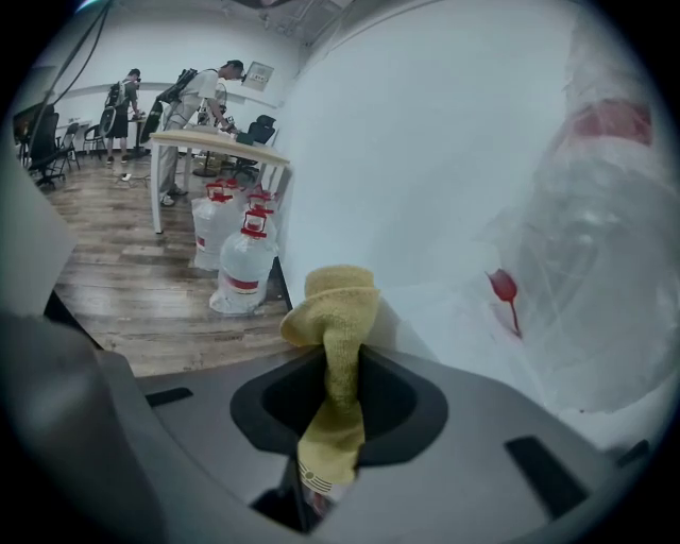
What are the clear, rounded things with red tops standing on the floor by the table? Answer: They look like large clear water jugs with red handles, wrapped in plastic.
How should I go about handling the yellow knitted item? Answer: Hold it with a gentle but secure grip, since it is soft and floppy, and avoid snagging the knit.
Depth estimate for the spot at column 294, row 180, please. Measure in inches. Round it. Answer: 41 inches
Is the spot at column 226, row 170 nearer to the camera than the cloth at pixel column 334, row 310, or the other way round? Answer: The cloth at pixel column 334, row 310
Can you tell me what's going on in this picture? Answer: A gripper holds a yellow knitted item near a white surface, while two people wearing backpacks stand at tables in a room with a wood-look floor, office chairs and plastic-wrapped jugs.
